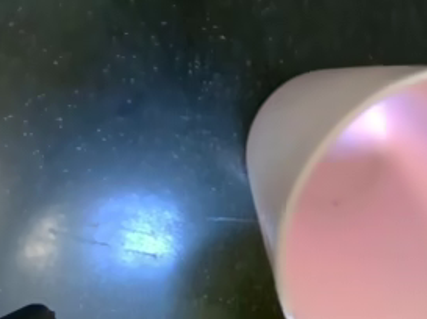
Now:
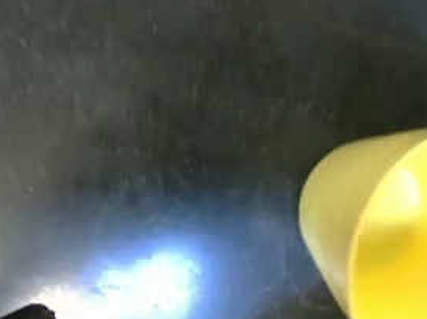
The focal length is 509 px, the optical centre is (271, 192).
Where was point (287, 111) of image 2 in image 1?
[180, 313]
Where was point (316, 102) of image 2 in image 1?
[211, 299]
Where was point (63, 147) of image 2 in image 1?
out of view
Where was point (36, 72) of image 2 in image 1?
out of view
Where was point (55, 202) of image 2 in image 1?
out of view
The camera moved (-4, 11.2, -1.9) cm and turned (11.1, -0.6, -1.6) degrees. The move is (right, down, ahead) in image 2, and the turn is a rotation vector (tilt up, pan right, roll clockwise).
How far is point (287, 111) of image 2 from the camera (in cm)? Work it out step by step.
In image 1: (180, 313)
Lens distortion: small
With the camera's turn undone = (180, 313) rotated by (-11.1, 0.6, 1.6) degrees = (174, 421)
Parallax in y = 421 − 111 = 310 px
Pixels from centre = 421 − 192 = 229 px
Depth = (focal length × move down − pixels from centre × move ahead) / parallax = (509 × 11.2 − 229 × (-1.9)) / 310 = (5700.8 − (-435.1)) / 310 = 6135.9 / 310 = 19.8 cm
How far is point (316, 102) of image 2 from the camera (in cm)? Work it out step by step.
In image 1: (211, 299)
Lens distortion: small
With the camera's turn undone = (211, 299) rotated by (-11.1, 0.6, 1.6) degrees = (208, 406)
Parallax in y = 406 − 102 = 304 px
Pixels from centre = 406 − 192 = 214 px
Depth = (focal length × move down − pixels from centre × move ahead) / parallax = (509 × 11.2 − 214 × (-1.9)) / 304 = (5700.8 − (-406.6)) / 304 = 6107.4 / 304 = 20.1 cm
